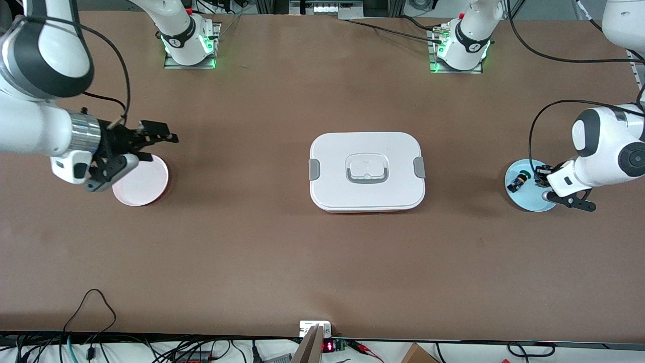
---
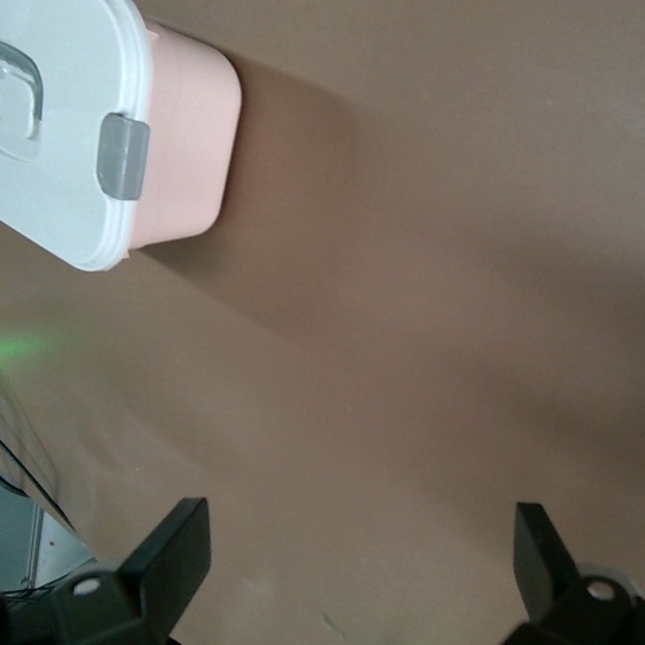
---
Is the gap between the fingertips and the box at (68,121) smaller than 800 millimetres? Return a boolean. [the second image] true
